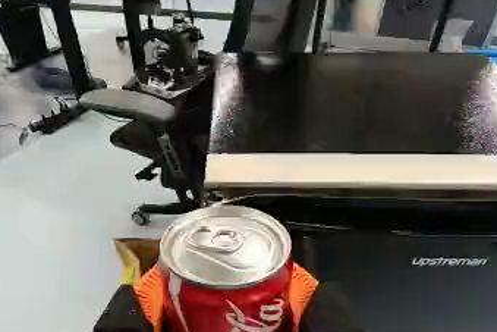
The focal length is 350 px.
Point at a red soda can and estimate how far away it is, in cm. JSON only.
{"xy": [225, 251], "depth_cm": 14.4}
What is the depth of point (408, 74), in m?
0.55
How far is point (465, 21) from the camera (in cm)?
247.4
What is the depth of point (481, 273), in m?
0.35
